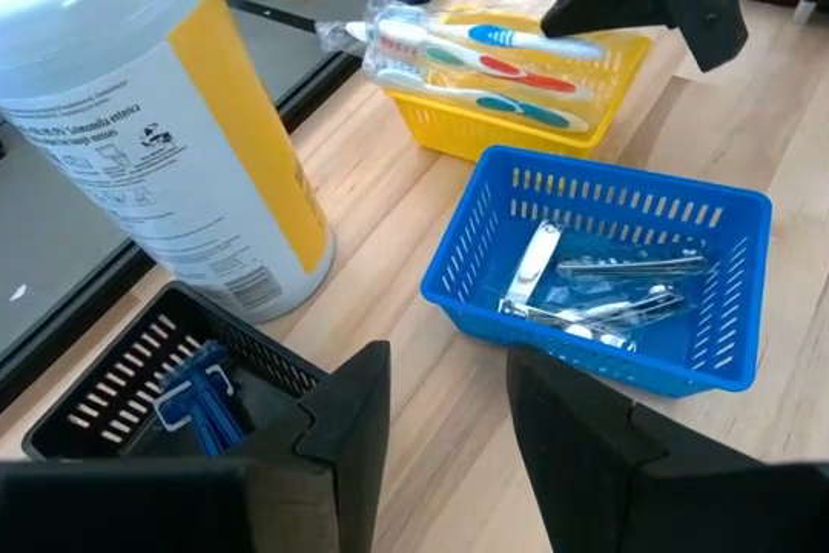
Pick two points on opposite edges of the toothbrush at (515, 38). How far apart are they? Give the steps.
True span ≈ 12.4 cm
Opposite edges: (430, 26), (603, 51)
Span in the image = √((603 − 430)² + (51 − 26)²) = 175 px
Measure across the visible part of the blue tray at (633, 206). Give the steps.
True span ≈ 15.2 cm
Opposite edges: (441, 242), (761, 302)
Span in the image = √((761 − 441)² + (302 − 242)²) = 326 px
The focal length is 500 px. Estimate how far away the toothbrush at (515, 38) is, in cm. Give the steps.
Depth = focal length × true span ÷ span in the image = 500 × 12.4 ÷ 175 = 35.4 cm
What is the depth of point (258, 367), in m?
0.301
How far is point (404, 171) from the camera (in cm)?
38.1
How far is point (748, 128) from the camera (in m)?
0.349
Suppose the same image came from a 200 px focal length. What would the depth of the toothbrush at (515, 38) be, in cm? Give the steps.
Depth = focal length × true span ÷ span in the image = 200 × 12.4 ÷ 175 = 14.2 cm
